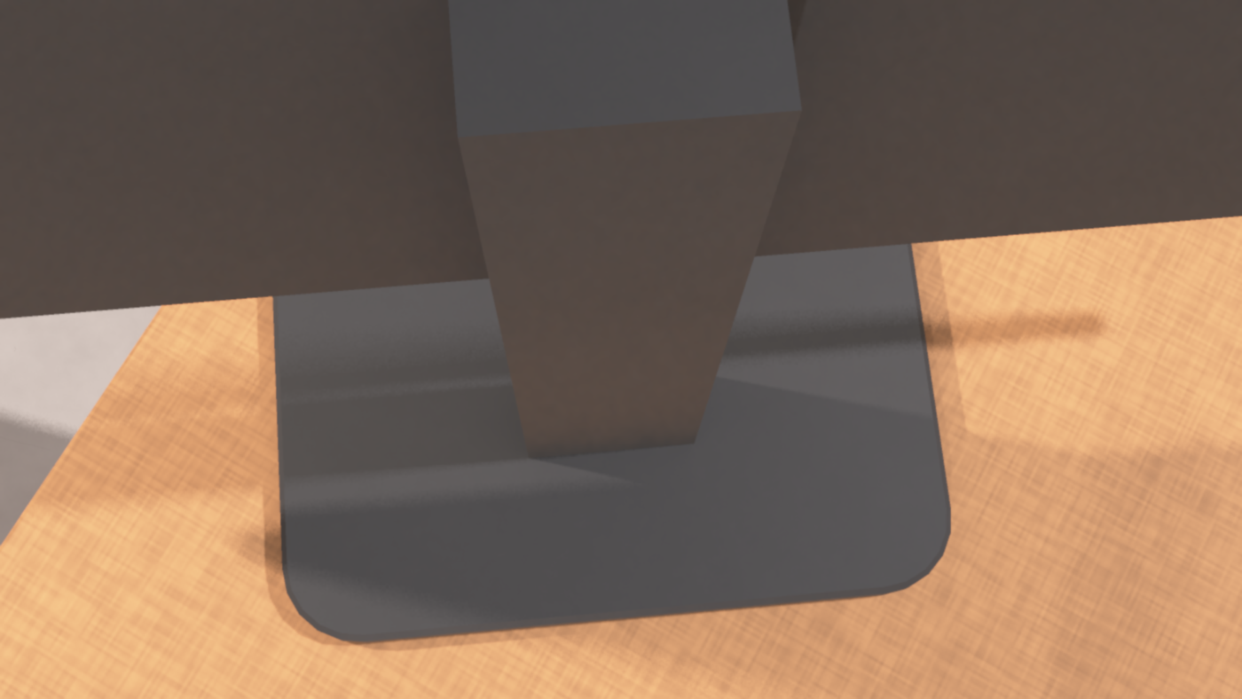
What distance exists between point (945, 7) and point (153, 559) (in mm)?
339

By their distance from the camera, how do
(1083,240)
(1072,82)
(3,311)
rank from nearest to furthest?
1. (1072,82)
2. (3,311)
3. (1083,240)

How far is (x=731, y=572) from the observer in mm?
493

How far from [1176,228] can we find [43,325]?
1.12 m

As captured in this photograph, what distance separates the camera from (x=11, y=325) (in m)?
1.39

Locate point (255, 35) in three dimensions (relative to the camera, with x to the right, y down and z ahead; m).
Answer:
(-0.062, -0.053, 0.257)

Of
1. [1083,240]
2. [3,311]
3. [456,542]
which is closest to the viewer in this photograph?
[3,311]

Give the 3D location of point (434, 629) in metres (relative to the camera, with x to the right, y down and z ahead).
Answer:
(-0.060, 0.090, 0.487)

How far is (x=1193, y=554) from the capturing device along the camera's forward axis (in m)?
0.51

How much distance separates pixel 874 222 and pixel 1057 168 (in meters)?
0.05

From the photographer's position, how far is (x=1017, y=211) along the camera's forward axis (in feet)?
1.26

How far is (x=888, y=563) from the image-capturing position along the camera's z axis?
1.622ft

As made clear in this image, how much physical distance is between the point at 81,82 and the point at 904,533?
315 mm

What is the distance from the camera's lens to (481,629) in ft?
1.60

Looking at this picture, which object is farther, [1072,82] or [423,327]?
[423,327]

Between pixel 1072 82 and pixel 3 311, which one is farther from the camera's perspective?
pixel 3 311

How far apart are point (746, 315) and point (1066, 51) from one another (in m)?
0.23

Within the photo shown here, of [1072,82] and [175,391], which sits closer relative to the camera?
[1072,82]

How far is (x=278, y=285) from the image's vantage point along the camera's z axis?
0.39 metres

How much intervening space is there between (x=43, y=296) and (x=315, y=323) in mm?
139

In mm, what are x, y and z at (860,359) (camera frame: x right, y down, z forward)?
(81, 3, 512)

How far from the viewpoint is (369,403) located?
50.5 cm

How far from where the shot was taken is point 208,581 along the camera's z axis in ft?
1.64
